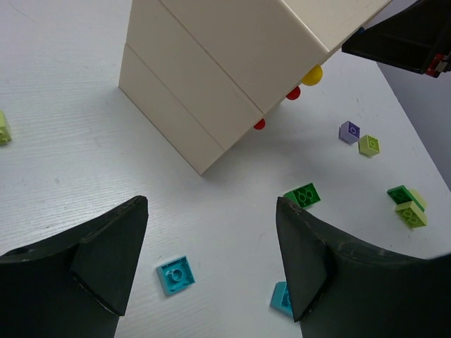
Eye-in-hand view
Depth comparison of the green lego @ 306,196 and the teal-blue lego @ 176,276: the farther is the green lego.
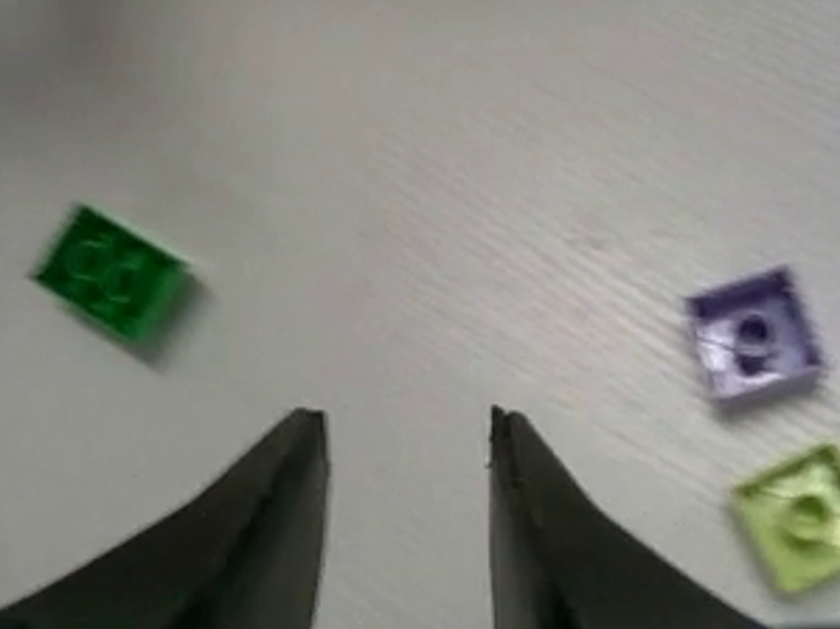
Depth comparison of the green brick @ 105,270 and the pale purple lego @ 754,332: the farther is the green brick.
